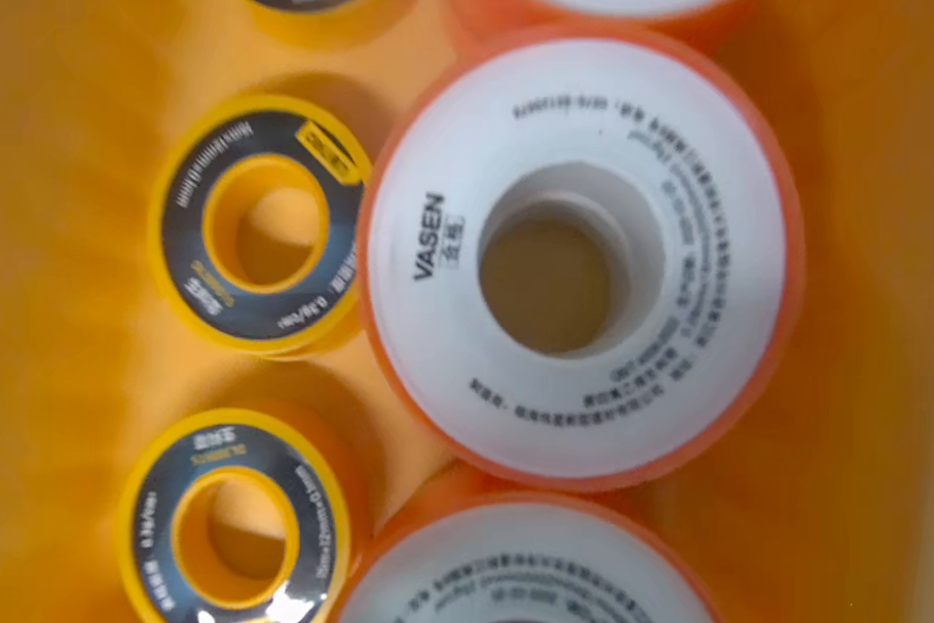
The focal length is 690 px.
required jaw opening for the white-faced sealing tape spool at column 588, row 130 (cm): 6.7
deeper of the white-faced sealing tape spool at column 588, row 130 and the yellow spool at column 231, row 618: yellow spool
